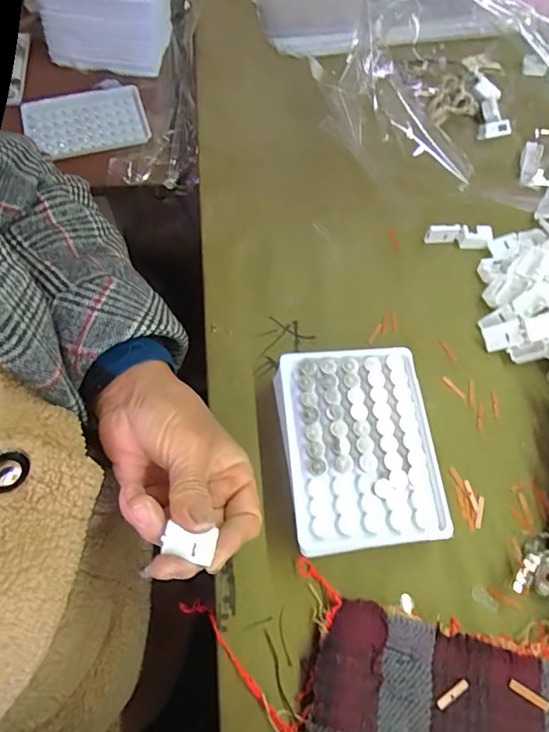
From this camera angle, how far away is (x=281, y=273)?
42.8cm

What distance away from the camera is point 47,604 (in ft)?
0.824

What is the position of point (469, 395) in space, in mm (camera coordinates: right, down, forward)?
(149, 22, 387)

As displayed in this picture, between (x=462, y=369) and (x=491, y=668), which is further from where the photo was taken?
(x=462, y=369)

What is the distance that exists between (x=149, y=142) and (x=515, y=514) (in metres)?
0.504

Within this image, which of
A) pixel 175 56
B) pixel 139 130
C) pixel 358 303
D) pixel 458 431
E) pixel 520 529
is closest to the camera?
pixel 520 529

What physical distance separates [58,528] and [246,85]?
0.490m

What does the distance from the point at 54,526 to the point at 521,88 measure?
2.138ft

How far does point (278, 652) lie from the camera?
300 millimetres

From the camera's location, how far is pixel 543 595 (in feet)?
1.033

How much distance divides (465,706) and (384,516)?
0.350 feet

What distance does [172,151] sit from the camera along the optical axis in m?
0.549

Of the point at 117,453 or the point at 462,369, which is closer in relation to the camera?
the point at 117,453

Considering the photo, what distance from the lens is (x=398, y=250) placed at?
45.5cm

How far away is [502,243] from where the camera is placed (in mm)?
440

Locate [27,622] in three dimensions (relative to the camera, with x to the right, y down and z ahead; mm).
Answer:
(-118, 123, 243)

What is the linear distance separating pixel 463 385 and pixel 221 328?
0.193m

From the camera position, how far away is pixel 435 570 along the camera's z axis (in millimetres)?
326

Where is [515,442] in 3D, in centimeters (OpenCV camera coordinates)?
(17.8, 5.7, 37.4)

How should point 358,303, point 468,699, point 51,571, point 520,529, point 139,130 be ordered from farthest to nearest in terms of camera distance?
point 139,130 > point 358,303 > point 520,529 > point 468,699 > point 51,571

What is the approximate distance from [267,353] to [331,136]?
237mm

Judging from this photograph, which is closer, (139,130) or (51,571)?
(51,571)

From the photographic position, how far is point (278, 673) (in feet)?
0.967
